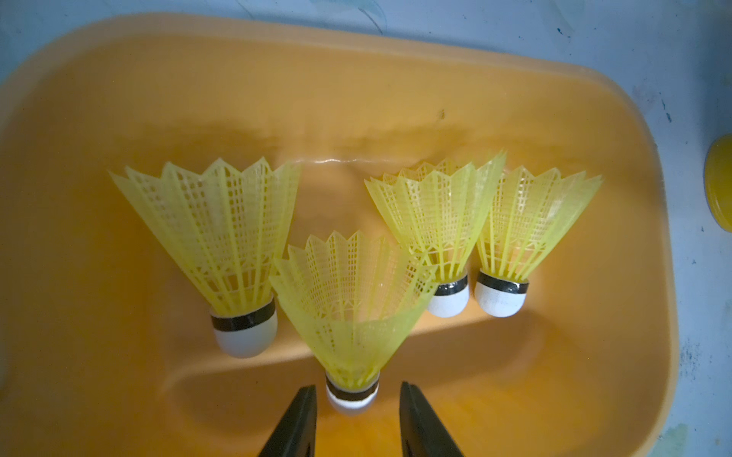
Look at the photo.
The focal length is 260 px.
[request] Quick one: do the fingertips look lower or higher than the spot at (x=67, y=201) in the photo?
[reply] Lower
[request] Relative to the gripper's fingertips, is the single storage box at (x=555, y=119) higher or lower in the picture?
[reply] Higher
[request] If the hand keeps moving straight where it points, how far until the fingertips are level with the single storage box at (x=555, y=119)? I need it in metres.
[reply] 0.062 m
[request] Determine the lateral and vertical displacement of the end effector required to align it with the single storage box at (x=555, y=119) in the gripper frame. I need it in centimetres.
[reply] Right 8.8 cm, then up 8.3 cm
